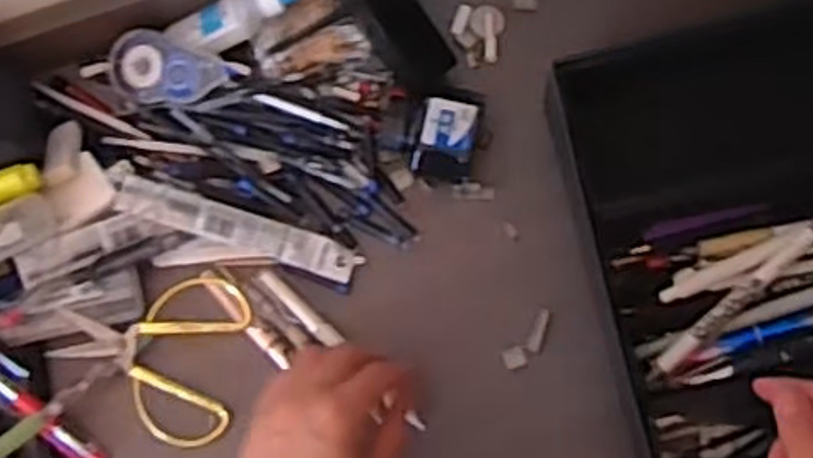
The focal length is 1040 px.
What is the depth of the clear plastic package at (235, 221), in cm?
65.1
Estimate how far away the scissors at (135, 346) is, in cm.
63.3
